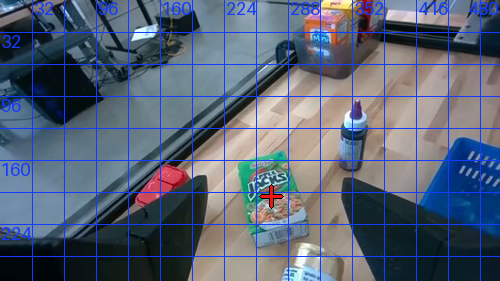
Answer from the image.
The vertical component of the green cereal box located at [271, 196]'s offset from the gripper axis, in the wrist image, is 123mm down.
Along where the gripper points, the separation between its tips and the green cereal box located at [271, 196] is 191mm.
